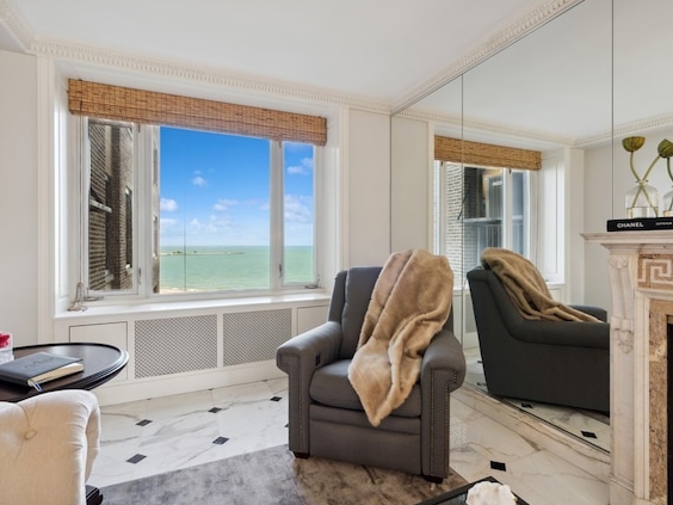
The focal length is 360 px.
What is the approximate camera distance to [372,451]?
1.77 m

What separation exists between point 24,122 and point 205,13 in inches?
54.4

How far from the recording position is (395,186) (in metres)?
3.46

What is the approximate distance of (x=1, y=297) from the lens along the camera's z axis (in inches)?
94.2

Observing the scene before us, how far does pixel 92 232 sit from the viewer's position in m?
2.95

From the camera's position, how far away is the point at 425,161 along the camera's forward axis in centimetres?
315

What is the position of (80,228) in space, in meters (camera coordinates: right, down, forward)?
(-1.95, -0.18, 2.87)

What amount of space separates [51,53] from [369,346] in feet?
9.11

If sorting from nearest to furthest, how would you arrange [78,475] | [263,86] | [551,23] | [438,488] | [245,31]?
[78,475], [438,488], [551,23], [245,31], [263,86]

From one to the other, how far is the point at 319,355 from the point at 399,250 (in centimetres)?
168

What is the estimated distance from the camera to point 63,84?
270 cm

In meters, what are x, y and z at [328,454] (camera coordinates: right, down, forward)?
(-0.04, 1.03, 1.86)

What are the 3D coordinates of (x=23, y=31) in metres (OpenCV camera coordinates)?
(-1.87, -1.32, 2.27)

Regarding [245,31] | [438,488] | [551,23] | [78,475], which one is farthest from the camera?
[245,31]

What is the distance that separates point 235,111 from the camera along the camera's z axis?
315cm

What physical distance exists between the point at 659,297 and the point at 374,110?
2.69 m

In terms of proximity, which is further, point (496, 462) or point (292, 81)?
point (292, 81)

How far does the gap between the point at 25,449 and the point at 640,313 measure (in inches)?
82.5

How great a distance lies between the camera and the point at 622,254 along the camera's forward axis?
1.45 meters

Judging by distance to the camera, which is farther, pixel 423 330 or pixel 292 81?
pixel 292 81

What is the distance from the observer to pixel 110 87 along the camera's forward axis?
2.80m

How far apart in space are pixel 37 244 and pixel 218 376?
153 cm
